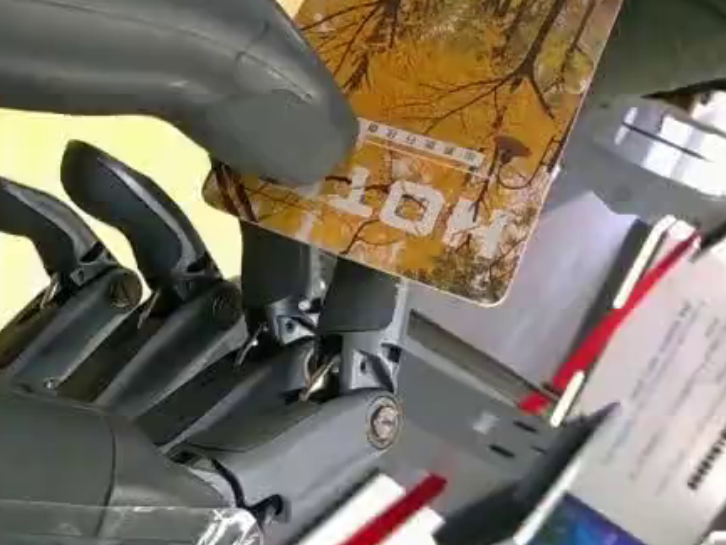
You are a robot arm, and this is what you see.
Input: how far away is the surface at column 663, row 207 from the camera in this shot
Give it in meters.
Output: 3.209 meters
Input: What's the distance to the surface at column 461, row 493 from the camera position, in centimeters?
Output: 133.5 centimeters
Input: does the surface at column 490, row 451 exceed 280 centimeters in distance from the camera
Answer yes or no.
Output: no
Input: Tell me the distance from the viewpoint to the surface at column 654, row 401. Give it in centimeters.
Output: 632.7 centimeters
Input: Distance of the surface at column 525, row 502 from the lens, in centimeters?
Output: 118.4 centimeters
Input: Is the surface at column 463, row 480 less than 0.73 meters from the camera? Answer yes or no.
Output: no
